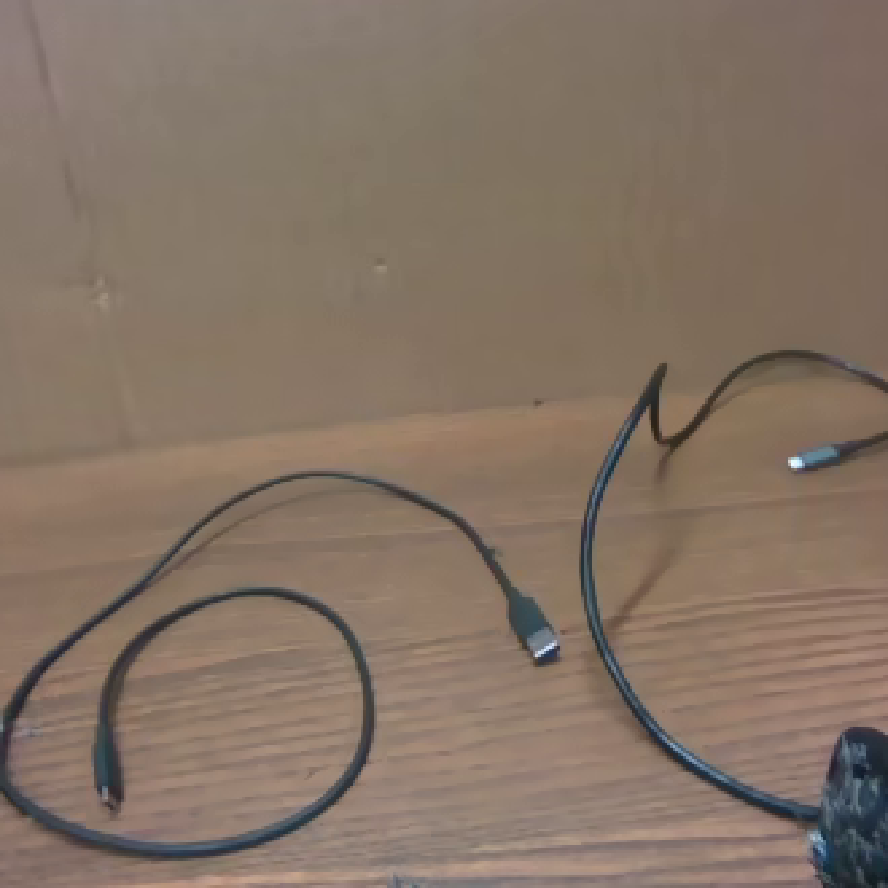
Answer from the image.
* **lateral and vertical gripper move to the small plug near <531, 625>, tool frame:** 57 millimeters to the right; 165 millimeters down
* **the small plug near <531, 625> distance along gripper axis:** 254 millimeters
